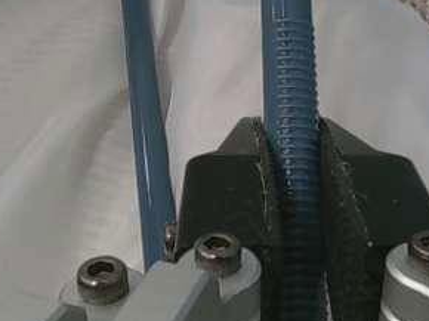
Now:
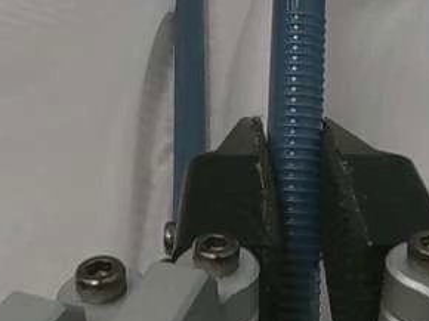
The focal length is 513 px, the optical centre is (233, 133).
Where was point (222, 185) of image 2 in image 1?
on the gripper
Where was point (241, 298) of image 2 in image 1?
on the gripper
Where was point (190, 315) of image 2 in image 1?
on the gripper
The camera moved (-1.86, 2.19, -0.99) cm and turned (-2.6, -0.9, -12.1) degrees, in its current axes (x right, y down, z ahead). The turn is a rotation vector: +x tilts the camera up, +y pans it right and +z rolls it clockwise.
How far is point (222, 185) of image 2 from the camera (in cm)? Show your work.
Same point in image 1: it moves with the camera, so can't triangulate
Depth ≈ 13.3 cm
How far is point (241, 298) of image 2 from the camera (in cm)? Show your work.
Same point in image 1: it moves with the camera, so can't triangulate
Depth ≈ 10.3 cm
